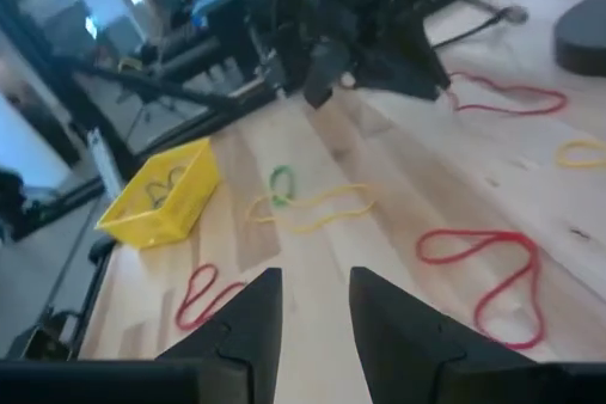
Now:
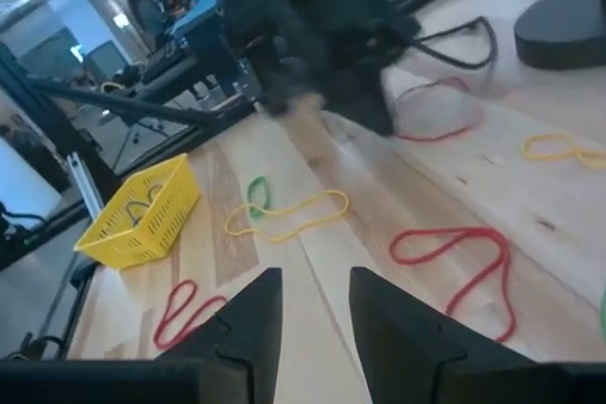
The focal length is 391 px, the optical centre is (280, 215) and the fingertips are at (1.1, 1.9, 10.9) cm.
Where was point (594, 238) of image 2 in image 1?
out of view
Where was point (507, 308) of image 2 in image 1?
[536, 314]
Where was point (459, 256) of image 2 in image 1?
[488, 259]
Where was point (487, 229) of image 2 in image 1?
[517, 233]
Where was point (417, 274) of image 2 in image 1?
[444, 274]
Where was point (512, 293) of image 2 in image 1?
[541, 299]
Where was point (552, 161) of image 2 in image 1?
[588, 170]
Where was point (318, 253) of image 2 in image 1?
[342, 247]
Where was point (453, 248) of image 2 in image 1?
[482, 250]
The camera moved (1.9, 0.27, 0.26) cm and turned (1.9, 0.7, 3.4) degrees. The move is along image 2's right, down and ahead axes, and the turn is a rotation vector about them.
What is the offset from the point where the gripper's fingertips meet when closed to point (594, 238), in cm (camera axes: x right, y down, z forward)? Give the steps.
Match in image 1: out of view, so can't triangulate
Estimated depth ≈ 22.1 cm
Right of the camera ≈ 18.0 cm
Down from the camera ≈ 1.3 cm
Offset = (right, down, depth) − fingertips = (18.0, 1.3, 22.1) − (1.1, 1.9, 10.9) = (16.9, -0.6, 11.2) cm
Is that point where the fingertips would close? no
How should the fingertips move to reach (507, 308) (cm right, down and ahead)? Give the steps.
Match in image 1: (536, 314)
Lens distortion: small
With the camera's turn undone = (536, 314) rotated by (-1.9, -0.7, -3.4) degrees = (537, 312)
Parallax in x = 537 − 507 = 30 px
Pixels from centre = 537 − 280 = 257 px
Depth = (focal length × move right − pixels from centre × move ahead) / parallax = (391 × 1.9 − 257 × 0.26) / 30 = (742.9 − 66.82) / 30 = 676.08 / 30 = 22.5 cm
Right of the camera = (x − centre x) × depth / focal length = (507 − 280) × 22.5 / 391 = 13.1 cm
Down from the camera = (y − centre y) × depth / focal length = (308 − 215) × 22.5 / 391 = 5.4 cm
Offset = (right, down, depth) − fingertips = (13.1, 5.4, 22.5) − (1.1, 1.9, 10.9) = (12.0, 3.5, 11.6) cm
Is that point where the fingertips would close? no
